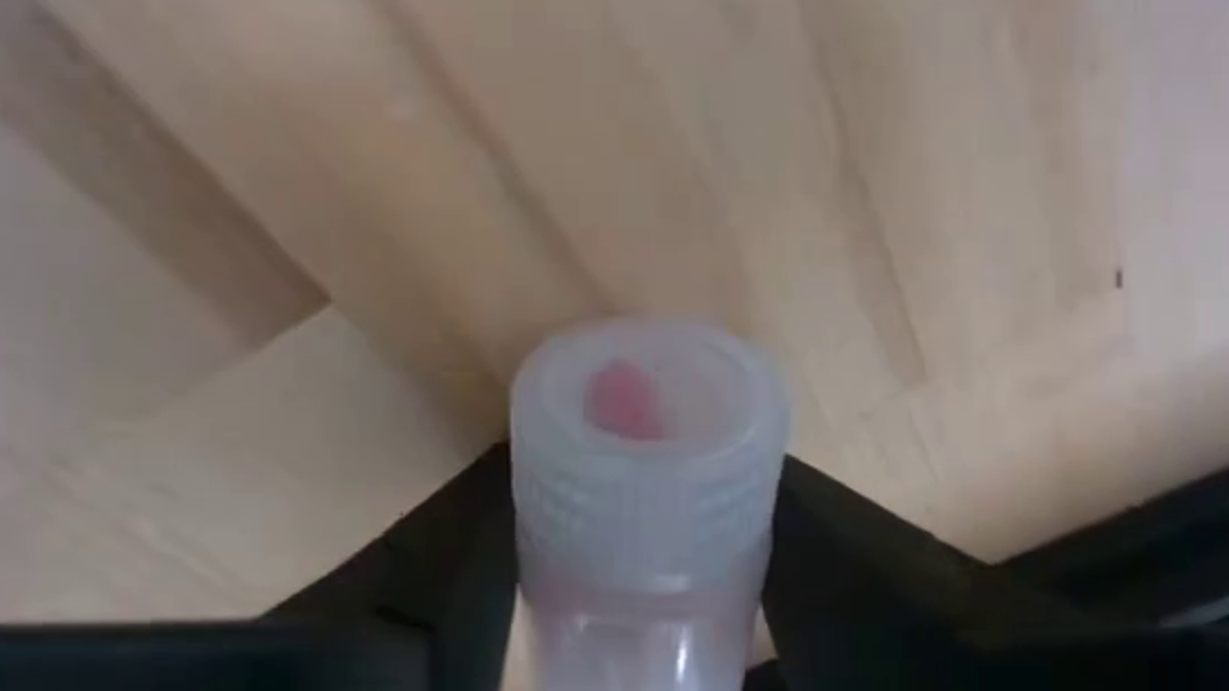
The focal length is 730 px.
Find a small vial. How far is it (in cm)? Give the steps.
Pixel: (651, 404)
Edge pixels: (518, 533), (770, 533)
Size in the image = 770 - 518 = 252 px
True size ≈ 3.0 cm
Distance = focal length × true size / size in the image = 730 × 3.0 / 252 = 8.7 cm
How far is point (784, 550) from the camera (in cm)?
9.1
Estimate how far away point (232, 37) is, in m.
0.071
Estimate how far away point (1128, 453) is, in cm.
12.1
